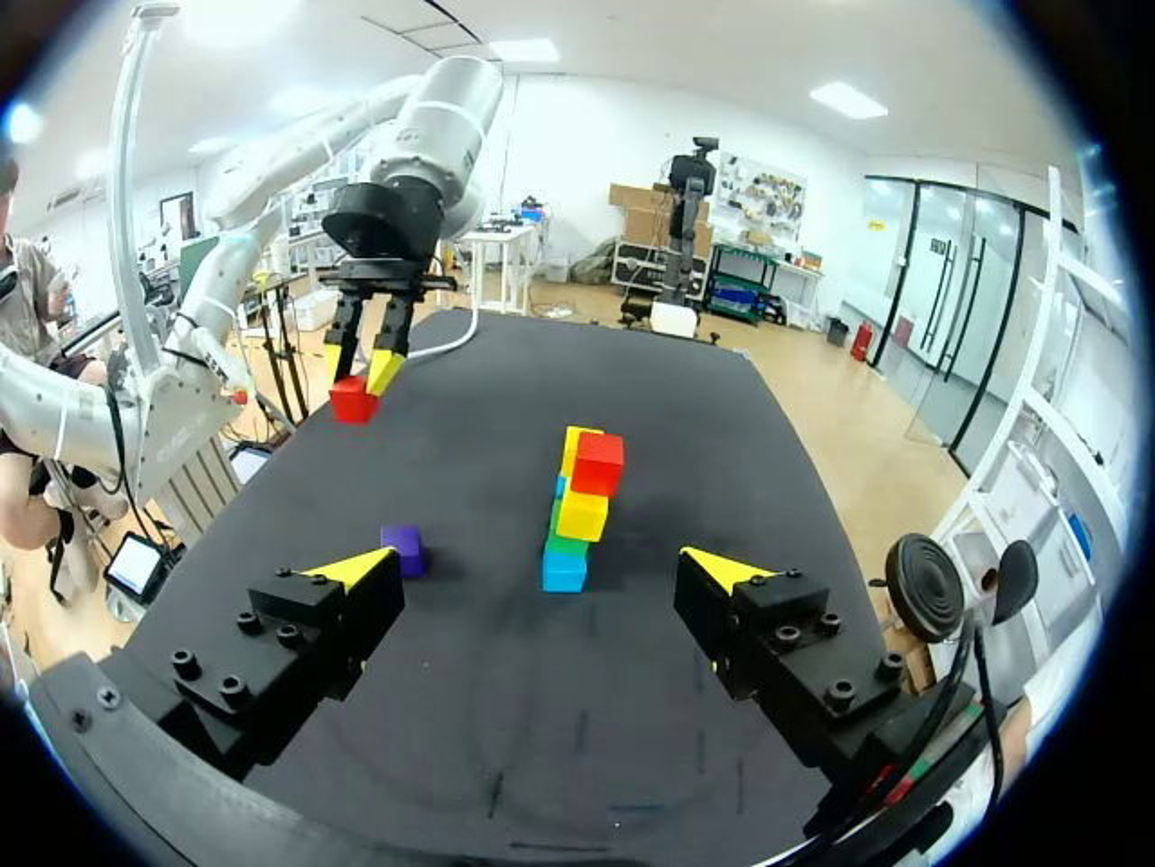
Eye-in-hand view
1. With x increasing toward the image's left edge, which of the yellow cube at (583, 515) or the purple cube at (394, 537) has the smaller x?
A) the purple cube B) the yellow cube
B)
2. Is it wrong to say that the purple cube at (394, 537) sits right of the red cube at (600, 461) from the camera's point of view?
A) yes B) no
A)
